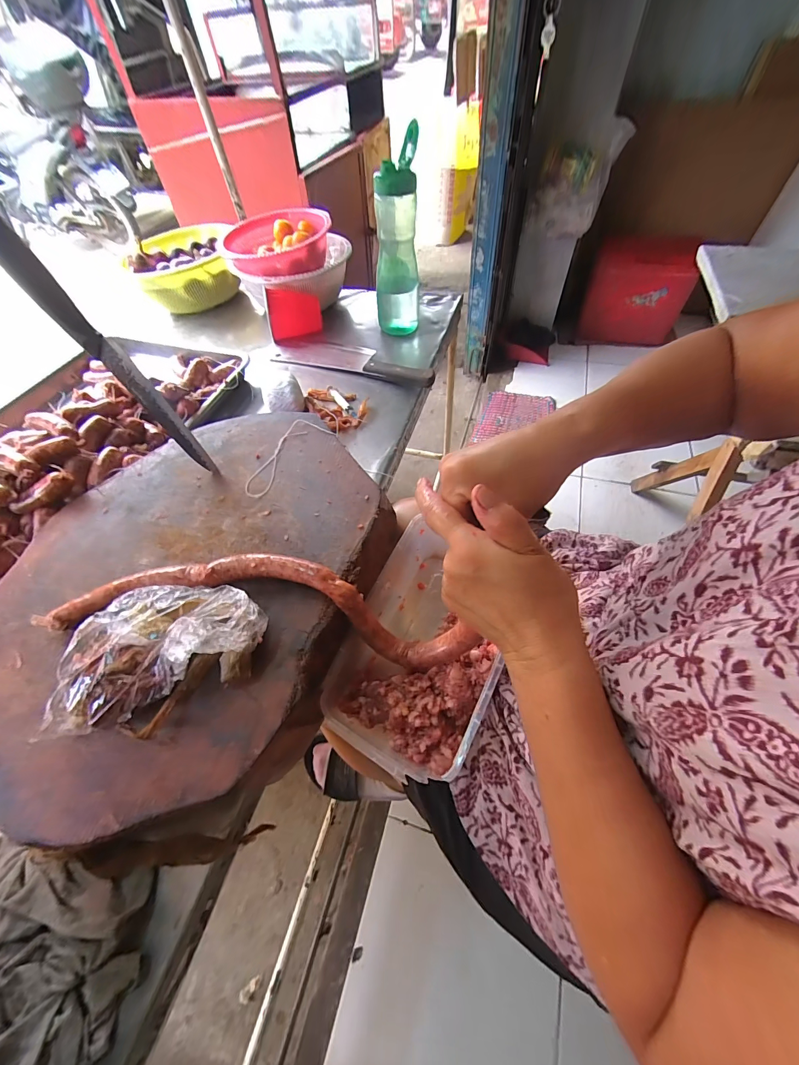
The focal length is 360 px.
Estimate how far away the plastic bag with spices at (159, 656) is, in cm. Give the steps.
Edge pixels: (44, 710), (266, 615)
Real size ≈ 19.7 cm
Size in the image = √((266 − 44)² + (710 − 615)²) = 241 px
Depth = focal length × real size / size in the image = 360 × 19.7 / 241 = 29.4 cm
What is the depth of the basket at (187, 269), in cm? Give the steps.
Edge pixels: (122, 269), (230, 270)
Real size ≈ 26.1 cm
Size in the image = √((230 − 122)² + (270 − 269)²) = 108 px
Depth = focal length × real size / size in the image = 360 × 26.1 / 108 = 87.0 cm
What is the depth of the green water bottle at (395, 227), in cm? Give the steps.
Edge pixels: (409, 123), (408, 335)
Real size ≈ 40.3 cm
Size in the image = √((409 − 408)² + (335 − 123)²) = 212 px
Depth = focal length × real size / size in the image = 360 × 40.3 / 212 = 68.4 cm
